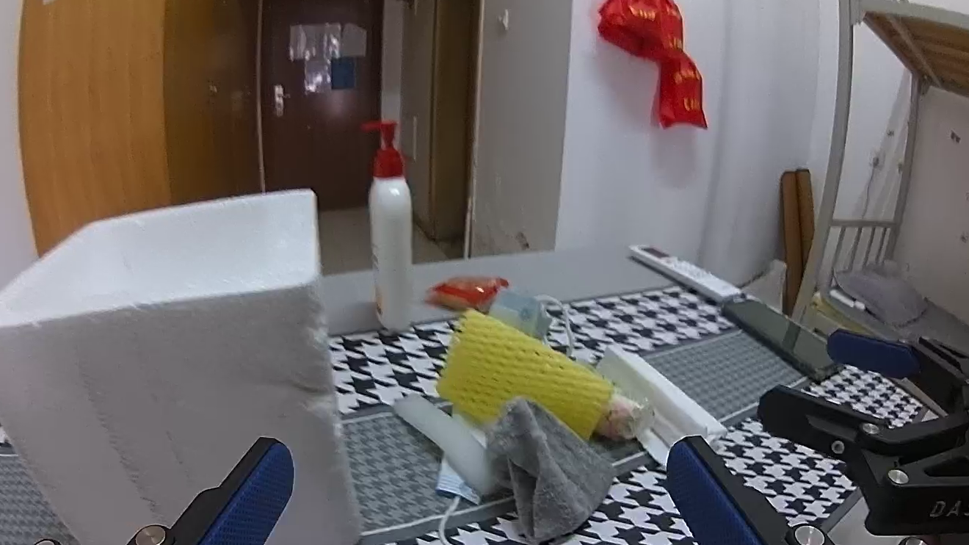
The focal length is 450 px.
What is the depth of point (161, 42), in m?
0.91
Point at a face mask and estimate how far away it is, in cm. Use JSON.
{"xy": [468, 484], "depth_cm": 26.6}
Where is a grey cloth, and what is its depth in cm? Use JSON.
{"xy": [549, 480], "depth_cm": 22.1}
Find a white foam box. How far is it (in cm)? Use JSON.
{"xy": [160, 363], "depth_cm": 13.7}
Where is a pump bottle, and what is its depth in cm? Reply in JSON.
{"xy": [391, 253], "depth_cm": 40.6}
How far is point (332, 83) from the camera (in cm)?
330.5
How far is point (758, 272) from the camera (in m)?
2.10
